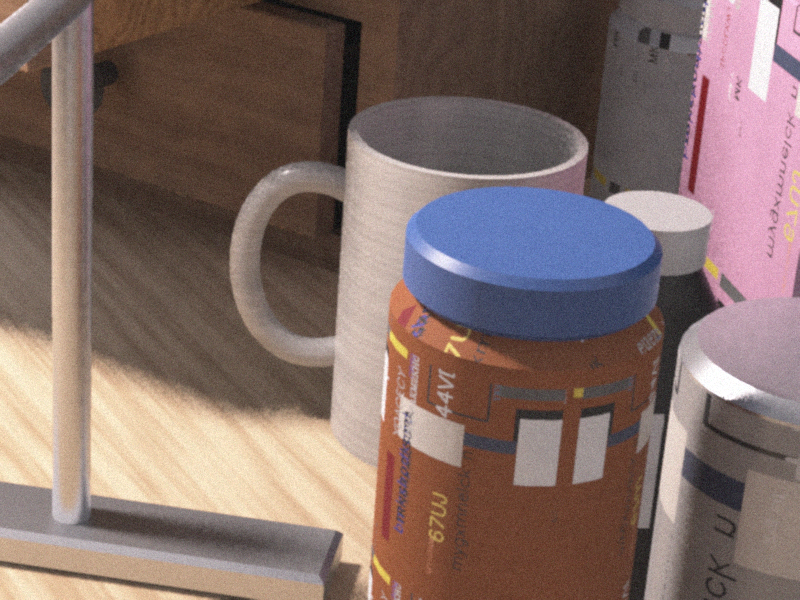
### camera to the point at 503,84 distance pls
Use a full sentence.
Seen from the camera, the point at 503,84 lies at a depth of 84.4 centimetres.

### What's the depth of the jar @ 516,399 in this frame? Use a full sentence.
In this image, the depth of the jar @ 516,399 is roughly 45.1 centimetres.

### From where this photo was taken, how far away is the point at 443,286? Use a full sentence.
The point at 443,286 has a depth from the camera of 45.2 centimetres.

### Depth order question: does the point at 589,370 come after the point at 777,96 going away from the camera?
No

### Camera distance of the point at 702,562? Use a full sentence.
The point at 702,562 has a depth from the camera of 51.8 centimetres.

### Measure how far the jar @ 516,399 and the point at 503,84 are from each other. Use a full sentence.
The jar @ 516,399 and the point at 503,84 sit about 40.9 centimetres from each other.

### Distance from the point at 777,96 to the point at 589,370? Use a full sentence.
Measured point to point, the point at 589,370 and the point at 777,96 are 19.5 centimetres apart.

